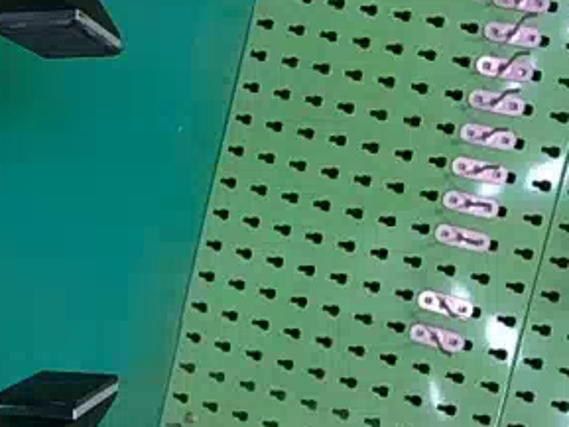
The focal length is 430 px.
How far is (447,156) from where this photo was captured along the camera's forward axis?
683mm

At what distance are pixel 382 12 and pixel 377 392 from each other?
657 millimetres

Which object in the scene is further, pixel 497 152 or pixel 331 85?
pixel 331 85

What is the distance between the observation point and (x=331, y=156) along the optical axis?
726mm

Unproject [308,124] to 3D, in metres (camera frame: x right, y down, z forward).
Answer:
(0.042, -0.153, 0.735)

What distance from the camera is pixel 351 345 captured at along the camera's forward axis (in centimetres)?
72.2

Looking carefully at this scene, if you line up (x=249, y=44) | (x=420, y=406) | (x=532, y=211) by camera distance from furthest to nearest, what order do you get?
(x=249, y=44), (x=420, y=406), (x=532, y=211)

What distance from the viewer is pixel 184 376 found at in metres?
0.790

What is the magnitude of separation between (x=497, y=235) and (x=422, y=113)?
0.779 ft

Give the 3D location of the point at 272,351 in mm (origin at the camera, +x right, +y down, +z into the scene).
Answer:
(-19, 243, 753)

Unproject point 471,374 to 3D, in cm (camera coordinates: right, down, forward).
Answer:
(31.3, 27.1, 68.0)

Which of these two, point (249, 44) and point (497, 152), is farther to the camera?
point (249, 44)

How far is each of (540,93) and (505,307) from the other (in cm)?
35.7

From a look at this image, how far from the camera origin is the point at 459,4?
68.0 centimetres

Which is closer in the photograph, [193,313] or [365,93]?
[365,93]

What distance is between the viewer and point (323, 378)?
0.734m

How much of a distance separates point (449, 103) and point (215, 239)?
46.5cm

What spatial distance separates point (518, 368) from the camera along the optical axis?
0.663 m

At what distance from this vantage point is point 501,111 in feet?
2.174

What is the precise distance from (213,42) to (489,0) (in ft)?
1.489

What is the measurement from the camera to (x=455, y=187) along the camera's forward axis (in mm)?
680

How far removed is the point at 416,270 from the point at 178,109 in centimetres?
44.7

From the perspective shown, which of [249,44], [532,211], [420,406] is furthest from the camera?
[249,44]
